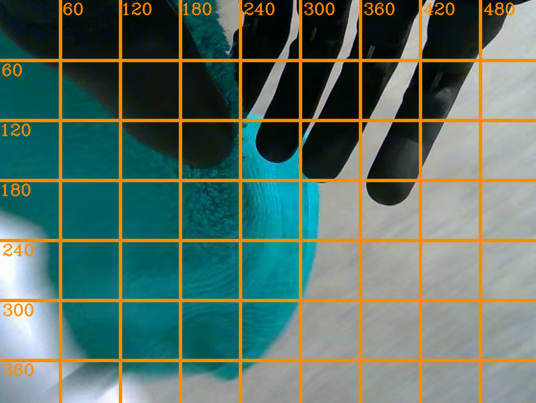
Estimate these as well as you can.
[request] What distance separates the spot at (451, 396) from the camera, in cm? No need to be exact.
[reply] 60 centimetres
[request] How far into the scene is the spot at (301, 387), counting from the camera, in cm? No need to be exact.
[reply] 59 centimetres
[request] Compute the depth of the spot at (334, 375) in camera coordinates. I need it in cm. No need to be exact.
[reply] 59 centimetres
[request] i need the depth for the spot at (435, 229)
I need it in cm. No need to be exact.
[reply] 60 centimetres
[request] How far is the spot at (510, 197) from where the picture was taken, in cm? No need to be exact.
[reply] 61 centimetres
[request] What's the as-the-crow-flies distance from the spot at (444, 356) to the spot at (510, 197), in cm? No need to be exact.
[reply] 28 centimetres
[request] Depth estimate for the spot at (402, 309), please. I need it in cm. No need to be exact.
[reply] 60 centimetres
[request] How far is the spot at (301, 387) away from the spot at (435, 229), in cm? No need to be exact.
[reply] 33 centimetres
